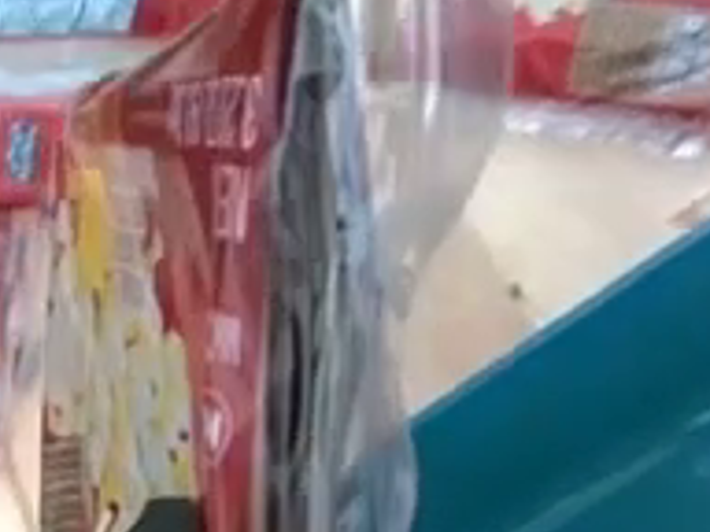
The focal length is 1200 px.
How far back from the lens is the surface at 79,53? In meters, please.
0.451 m
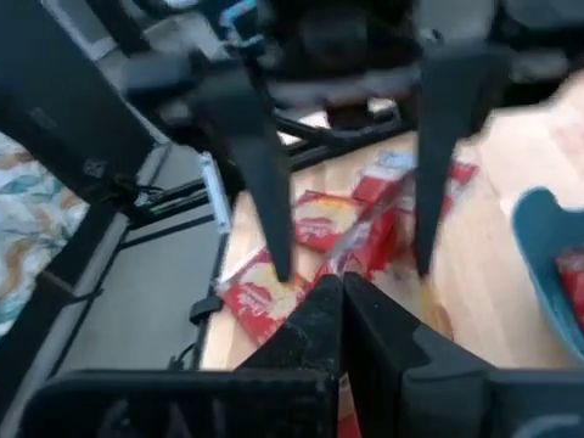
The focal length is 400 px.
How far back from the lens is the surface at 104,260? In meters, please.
2.485 m
